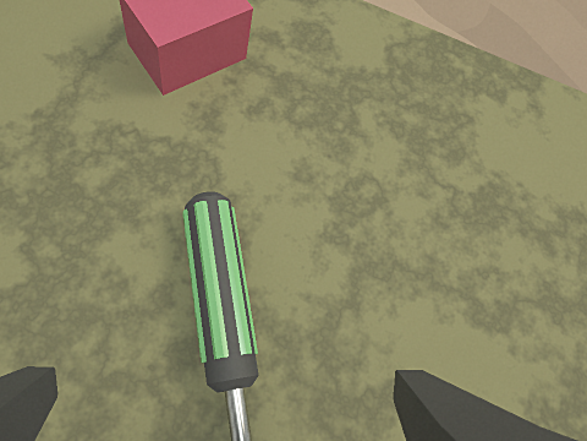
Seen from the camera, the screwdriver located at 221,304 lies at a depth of 5.9 in.
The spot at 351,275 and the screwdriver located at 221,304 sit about 2.2 in from each other.
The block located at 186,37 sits 6.9 in from the camera.
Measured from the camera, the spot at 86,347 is 6.1 in away.
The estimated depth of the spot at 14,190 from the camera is 6.6 in.
